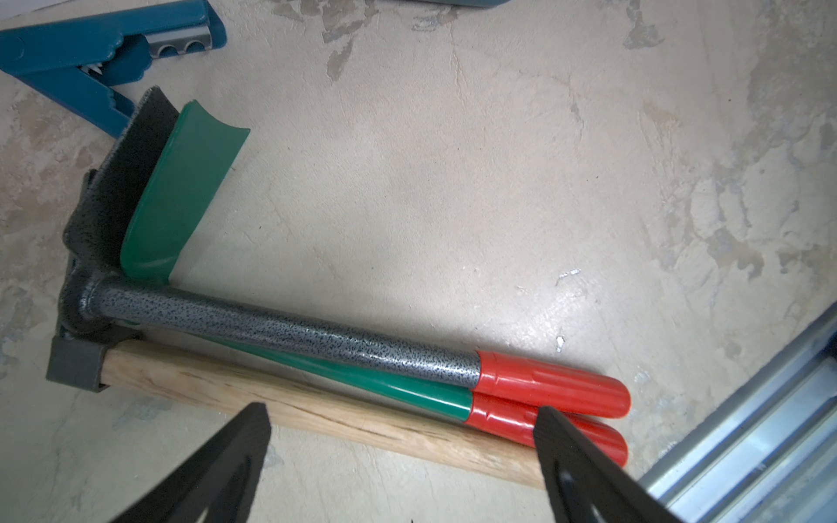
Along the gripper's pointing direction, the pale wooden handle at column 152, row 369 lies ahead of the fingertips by 7 centimeters.
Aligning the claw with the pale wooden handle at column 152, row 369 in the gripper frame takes 16 centimeters left and 6 centimeters down.
